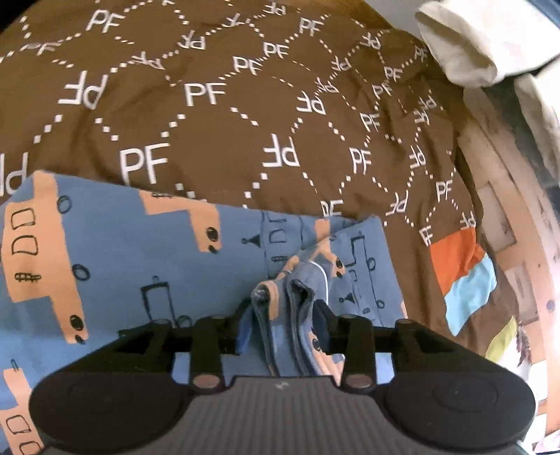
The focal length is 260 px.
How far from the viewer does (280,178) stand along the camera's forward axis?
0.177 meters

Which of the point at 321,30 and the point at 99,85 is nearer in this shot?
the point at 99,85

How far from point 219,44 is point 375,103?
0.198 metres

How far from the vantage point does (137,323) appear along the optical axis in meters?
0.106

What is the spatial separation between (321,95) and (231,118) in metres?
0.121

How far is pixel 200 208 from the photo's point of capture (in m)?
0.136

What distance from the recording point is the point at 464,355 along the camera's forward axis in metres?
0.062

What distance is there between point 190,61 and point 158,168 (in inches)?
4.81

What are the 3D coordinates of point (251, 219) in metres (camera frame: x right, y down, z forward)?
(-0.019, -0.013, 0.153)

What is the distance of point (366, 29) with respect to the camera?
0.272m

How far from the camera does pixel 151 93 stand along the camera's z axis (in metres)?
0.141

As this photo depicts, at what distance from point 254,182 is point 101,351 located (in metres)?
0.134

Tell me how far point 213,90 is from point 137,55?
7.6 centimetres

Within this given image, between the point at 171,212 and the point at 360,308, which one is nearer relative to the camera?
the point at 171,212

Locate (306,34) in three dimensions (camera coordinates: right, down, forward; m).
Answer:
(0.030, -0.269, 0.258)

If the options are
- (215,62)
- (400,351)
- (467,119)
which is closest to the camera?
(400,351)

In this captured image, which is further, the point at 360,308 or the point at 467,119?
the point at 467,119

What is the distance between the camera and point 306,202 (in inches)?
7.57

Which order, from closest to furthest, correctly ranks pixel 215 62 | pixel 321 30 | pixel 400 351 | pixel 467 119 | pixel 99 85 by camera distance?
pixel 400 351
pixel 99 85
pixel 215 62
pixel 321 30
pixel 467 119

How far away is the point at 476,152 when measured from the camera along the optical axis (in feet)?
1.408

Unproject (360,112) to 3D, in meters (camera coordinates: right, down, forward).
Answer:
(0.089, -0.149, 0.266)

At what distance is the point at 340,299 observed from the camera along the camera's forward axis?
0.185 m

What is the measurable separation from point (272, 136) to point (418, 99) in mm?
294
